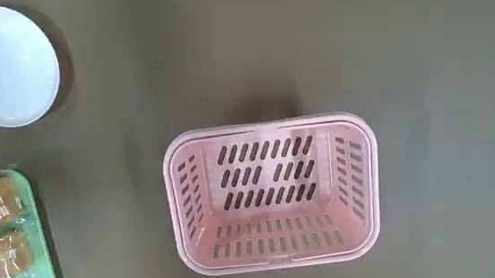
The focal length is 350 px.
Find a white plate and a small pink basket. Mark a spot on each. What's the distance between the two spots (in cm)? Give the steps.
White plate: at (9, 71), depth ≈ 56.2 cm
Small pink basket: at (281, 194), depth ≈ 61.1 cm
Gap across the image ≈ 49.5 cm
Depth gap = 61.1 - 56.2 = 4.9 cm
Total distance = √(gap across the image² + depth gap²) = √(49.5² + 4.9²) = 49.7 cm
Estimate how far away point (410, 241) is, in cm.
62.6
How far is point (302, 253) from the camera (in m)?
0.486
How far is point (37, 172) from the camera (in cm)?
60.6
